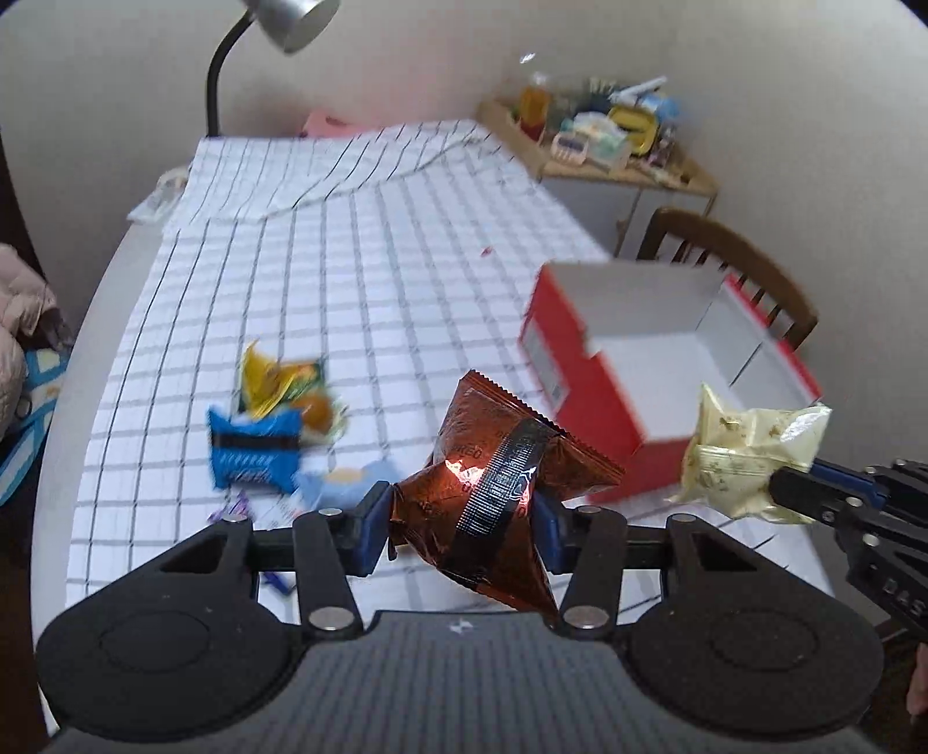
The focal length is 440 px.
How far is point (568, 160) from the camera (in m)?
0.843
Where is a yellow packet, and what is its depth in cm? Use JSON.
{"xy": [732, 456], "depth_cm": 17.1}
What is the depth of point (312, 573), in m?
0.072
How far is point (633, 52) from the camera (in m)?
0.891
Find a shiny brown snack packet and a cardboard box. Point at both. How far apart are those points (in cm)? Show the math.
Shiny brown snack packet: at (462, 511), depth ≈ 13.4 cm
Cardboard box: at (620, 341), depth ≈ 50.7 cm
Gap across the image ≈ 21.8 cm
Depth gap = 50.7 − 13.4 = 37.3 cm
Straight-line distance = √(gap across the image² + depth gap²) = √(21.8² + 37.3²) = 43.2 cm
